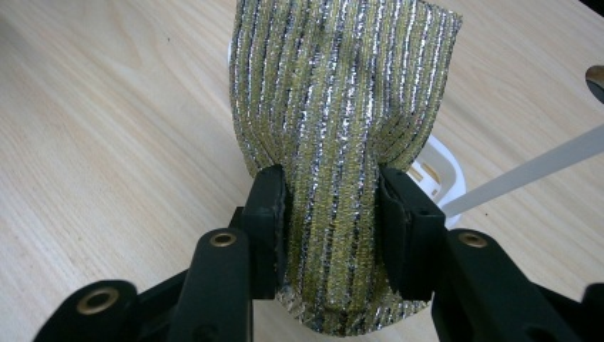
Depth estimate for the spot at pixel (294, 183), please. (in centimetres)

9 cm.

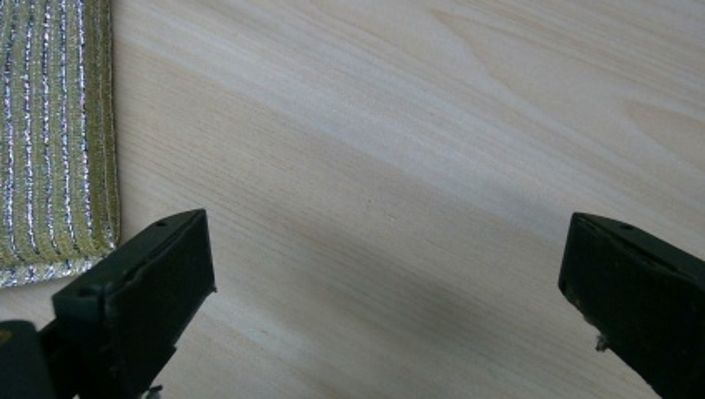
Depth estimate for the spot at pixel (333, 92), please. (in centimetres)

15 cm.

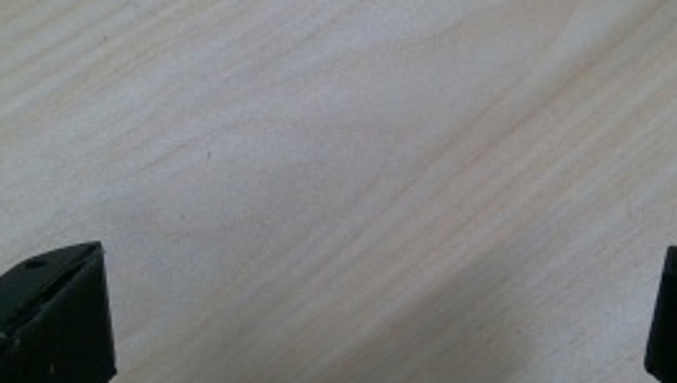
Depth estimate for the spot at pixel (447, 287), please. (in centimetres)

12 cm.

